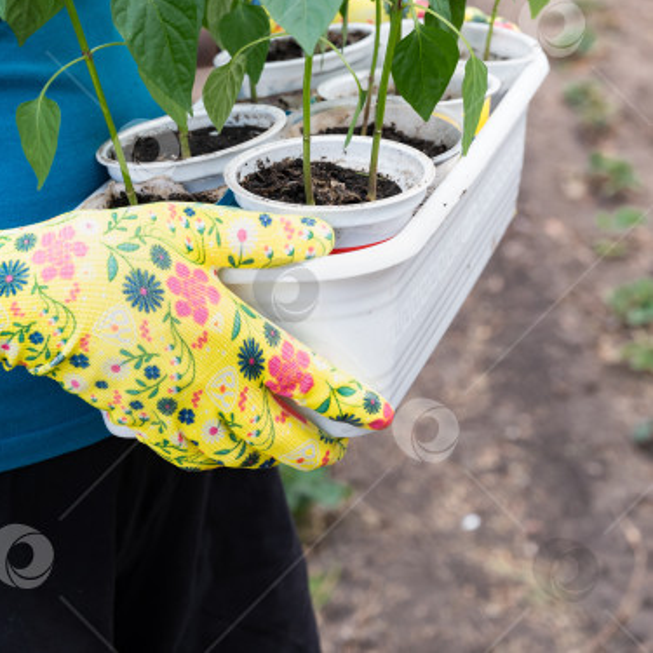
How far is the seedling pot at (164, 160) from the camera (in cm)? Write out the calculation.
Opposite edges: (98, 149), (279, 133)
Physical size ≈ 8.5 cm
Size in pixels = √((279 − 98)² + (149 − 133)²) = 182 px
Focal length ≈ 3440 px
Distance from the camera = focal length × physical size / size in pixels = 3440 × 8.5 / 182 = 160.7 cm
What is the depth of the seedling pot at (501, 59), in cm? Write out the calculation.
Opposite edges: (464, 22), (510, 88)
Physical size ≈ 4.1 cm
Size in pixels = √((510 − 464)² + (88 − 22)²) = 80 px
Distance from the camera = focal length × physical size / size in pixels = 3440 × 4.1 / 80 = 176.3 cm
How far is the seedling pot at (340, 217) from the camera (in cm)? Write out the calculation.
Opposite edges: (240, 155), (404, 227)
Physical size ≈ 8.2 cm
Size in pixels = √((404 − 240)² + (227 − 155)²) = 179 px
Distance from the camera = focal length × physical size / size in pixels = 3440 × 8.2 / 179 = 157.6 cm
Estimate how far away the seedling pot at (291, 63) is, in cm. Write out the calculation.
Opposite edges: (215, 68), (375, 36)
Physical size ≈ 8.2 cm
Size in pixels = √((375 − 215)² + (68 − 36)²) = 163 px
Distance from the camera = focal length × physical size / size in pixels = 3440 × 8.2 / 163 = 173.1 cm
